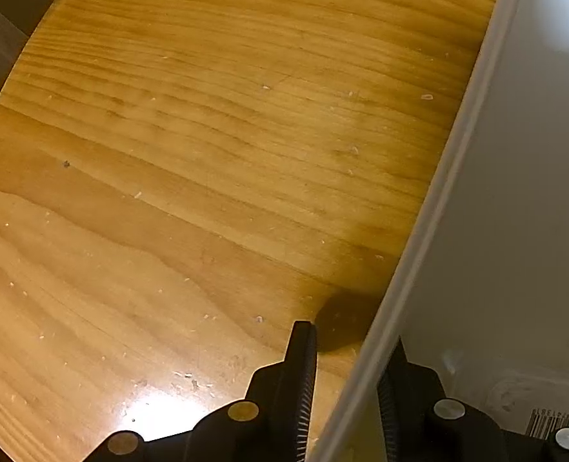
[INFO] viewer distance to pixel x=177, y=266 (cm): 17
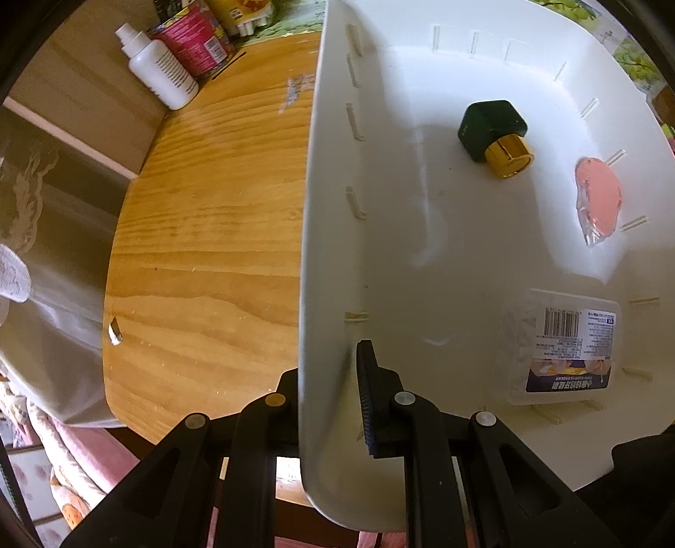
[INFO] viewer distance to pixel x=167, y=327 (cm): 19
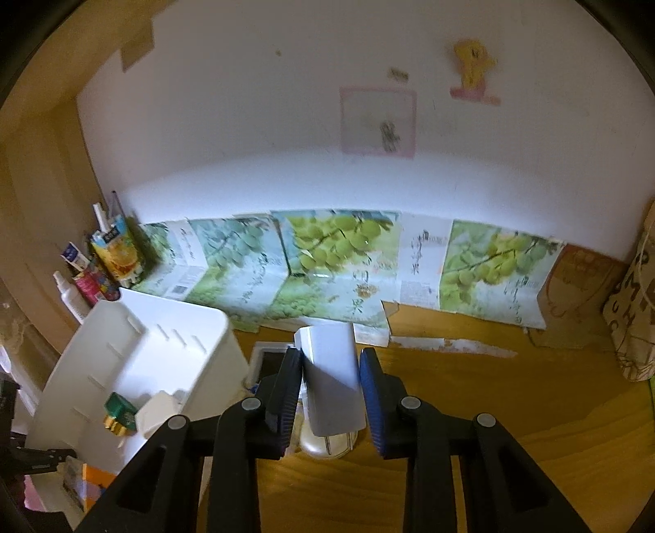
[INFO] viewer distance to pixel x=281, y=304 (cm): 34
